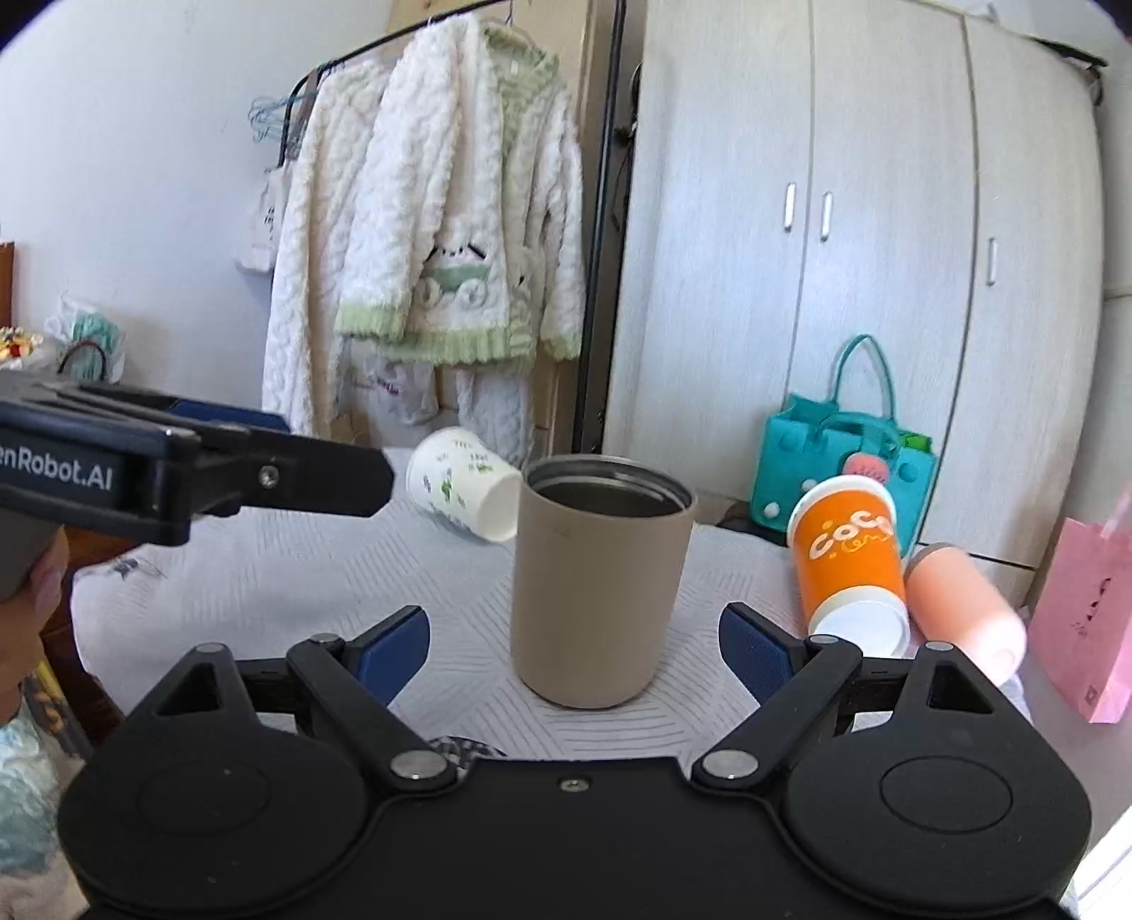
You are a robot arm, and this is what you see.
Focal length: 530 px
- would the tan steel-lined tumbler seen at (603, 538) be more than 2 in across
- yes
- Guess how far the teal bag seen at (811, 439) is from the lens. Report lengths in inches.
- Around 29.8 in.
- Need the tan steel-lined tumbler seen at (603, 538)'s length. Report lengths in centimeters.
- I make the tan steel-lined tumbler seen at (603, 538) about 11.8 cm.
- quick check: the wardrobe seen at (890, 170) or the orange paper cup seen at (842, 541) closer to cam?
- It looks like the orange paper cup is nearer.
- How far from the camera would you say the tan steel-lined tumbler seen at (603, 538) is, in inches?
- The camera is 7.6 in from the tan steel-lined tumbler seen at (603, 538).
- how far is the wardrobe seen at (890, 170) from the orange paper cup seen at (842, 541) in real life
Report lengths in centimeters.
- About 88.2 cm apart.
